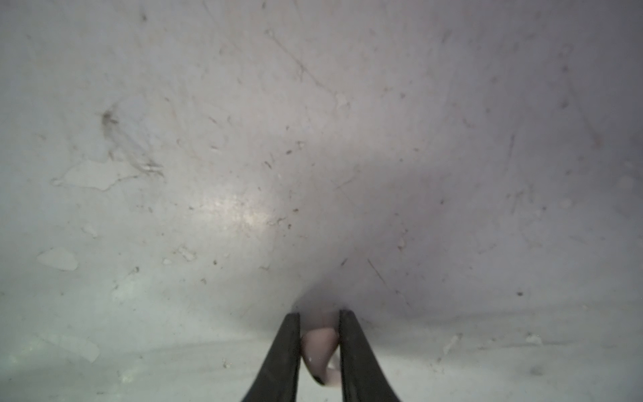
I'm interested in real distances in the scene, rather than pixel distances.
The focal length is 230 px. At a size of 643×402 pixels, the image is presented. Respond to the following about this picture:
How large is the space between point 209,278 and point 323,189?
0.060 m

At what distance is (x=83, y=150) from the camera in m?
0.081

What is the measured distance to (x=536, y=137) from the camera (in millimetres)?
72

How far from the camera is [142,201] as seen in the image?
0.280 ft

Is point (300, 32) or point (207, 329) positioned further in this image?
point (207, 329)

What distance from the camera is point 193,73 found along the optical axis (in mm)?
72

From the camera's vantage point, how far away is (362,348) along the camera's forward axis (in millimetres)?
71

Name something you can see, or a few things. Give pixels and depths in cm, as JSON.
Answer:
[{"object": "table", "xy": [208, 174], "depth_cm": 8.1}]

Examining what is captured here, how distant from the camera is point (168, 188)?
83 mm

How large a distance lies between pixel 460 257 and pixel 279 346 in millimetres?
71

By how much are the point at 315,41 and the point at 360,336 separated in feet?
0.294

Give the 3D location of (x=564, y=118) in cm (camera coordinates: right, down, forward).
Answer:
(7.7, -2.2, 7.0)

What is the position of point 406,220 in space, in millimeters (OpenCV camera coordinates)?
(32, 9, 82)

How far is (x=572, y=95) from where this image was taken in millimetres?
68

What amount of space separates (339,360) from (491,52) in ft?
0.401

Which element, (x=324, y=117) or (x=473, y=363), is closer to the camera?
(x=324, y=117)

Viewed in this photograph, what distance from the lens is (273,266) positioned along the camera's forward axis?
0.090 metres
